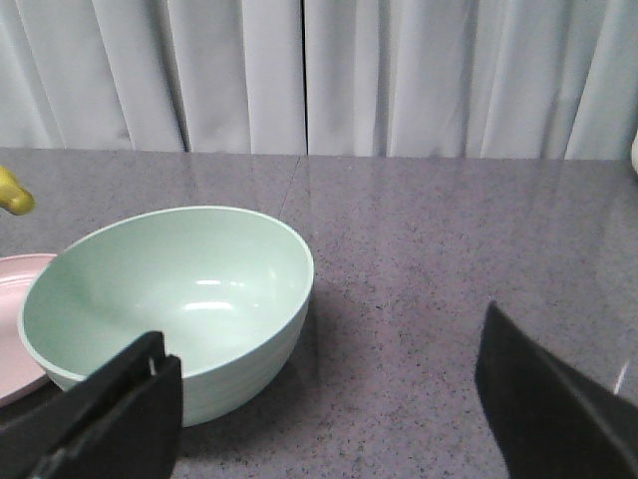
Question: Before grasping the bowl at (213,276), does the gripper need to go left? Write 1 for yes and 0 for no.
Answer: 1

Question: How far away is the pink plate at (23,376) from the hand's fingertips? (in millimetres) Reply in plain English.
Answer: The pink plate sits 370 millimeters from the gripper's fingertips.

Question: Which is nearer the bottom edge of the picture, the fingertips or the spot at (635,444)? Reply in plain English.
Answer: The spot at (635,444) is closer to the bottom edge than the fingertips.

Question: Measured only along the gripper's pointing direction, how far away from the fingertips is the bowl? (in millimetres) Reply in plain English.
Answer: The forward offset of the bowl from the gripper's fingertips along the gripper's axis is 300 millimeters.

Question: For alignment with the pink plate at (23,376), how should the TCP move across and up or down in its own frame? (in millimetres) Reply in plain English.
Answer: To center the pink plate at (23,376) on the tool axis, the gripper moves 235 millimeters to the left and 176 millimeters down.

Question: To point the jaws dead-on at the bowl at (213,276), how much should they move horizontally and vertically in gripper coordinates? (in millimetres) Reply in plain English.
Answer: In the gripper frame, pointing the fingers straight at the bowl at (213,276) calls for a shift of 97 millimeters to the left and 126 millimeters down.

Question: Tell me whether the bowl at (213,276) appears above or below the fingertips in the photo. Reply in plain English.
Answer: In the photo, the bowl at (213,276) is above the fingertips.

